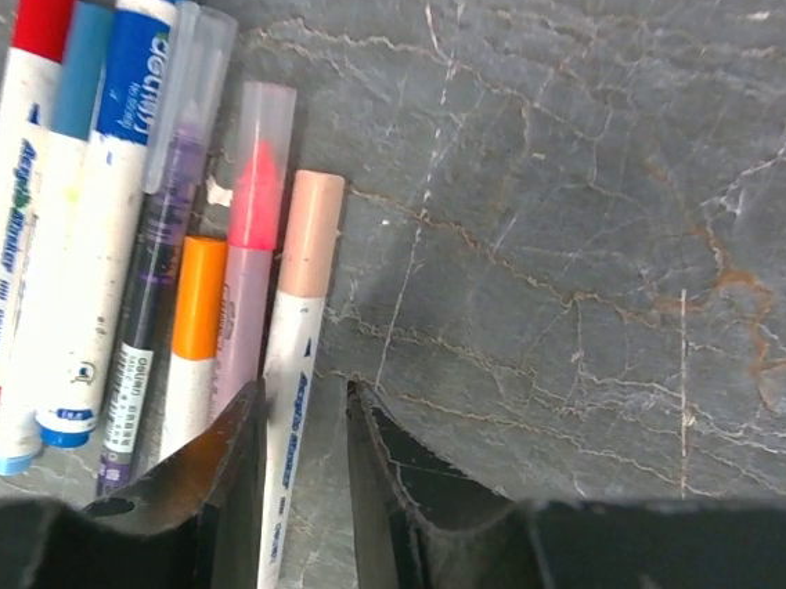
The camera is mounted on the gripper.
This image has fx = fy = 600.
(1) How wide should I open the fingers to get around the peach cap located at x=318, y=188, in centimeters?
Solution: 1.3 cm
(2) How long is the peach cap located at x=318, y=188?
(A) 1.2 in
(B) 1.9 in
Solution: A
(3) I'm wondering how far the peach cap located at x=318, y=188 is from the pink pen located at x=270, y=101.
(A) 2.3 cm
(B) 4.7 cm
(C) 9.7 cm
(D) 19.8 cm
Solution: A
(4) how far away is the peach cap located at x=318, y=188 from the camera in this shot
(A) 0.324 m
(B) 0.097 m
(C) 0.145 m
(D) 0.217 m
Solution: C
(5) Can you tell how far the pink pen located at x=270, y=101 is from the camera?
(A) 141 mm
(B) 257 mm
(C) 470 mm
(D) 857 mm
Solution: A
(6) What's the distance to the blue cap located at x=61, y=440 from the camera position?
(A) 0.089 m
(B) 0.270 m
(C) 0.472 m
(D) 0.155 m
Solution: D
